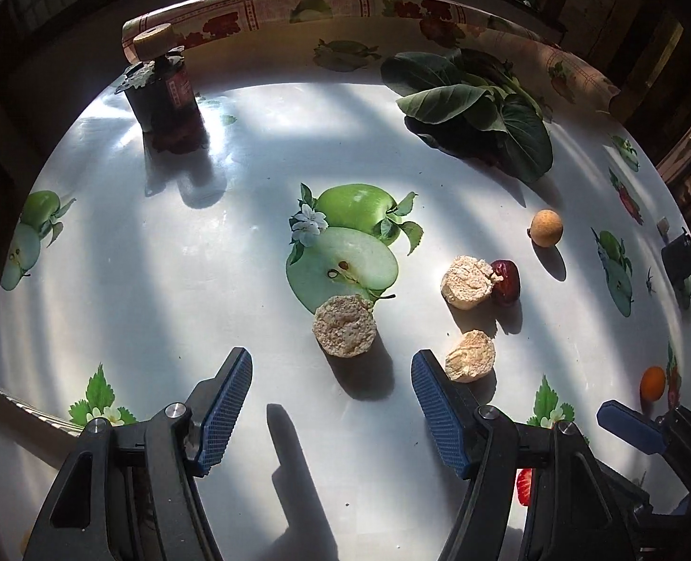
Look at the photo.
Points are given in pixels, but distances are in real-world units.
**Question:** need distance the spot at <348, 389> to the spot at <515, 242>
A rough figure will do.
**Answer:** 6 inches

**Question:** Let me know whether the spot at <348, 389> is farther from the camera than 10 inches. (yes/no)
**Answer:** No

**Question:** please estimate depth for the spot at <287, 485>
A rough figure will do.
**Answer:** 4 inches

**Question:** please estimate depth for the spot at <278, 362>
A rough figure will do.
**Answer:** 5 inches

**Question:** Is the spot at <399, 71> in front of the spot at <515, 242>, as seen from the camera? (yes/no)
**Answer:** No

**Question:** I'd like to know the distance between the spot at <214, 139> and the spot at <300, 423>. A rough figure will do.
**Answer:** 8 inches

